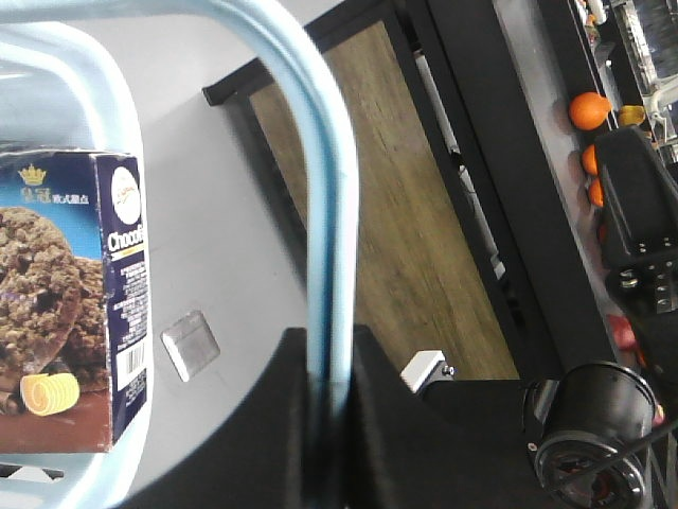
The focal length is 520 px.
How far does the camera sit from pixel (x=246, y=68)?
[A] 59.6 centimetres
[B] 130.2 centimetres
B

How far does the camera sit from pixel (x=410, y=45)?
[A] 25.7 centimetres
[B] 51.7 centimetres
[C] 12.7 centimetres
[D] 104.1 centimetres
D

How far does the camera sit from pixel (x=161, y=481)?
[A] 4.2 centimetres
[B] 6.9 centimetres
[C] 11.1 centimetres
B

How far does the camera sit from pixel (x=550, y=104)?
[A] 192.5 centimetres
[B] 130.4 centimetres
B

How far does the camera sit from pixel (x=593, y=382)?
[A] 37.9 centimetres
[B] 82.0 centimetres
A

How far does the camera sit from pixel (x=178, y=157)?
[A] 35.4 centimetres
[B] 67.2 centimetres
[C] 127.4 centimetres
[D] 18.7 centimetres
C

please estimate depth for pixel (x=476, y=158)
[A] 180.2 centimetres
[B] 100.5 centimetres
B

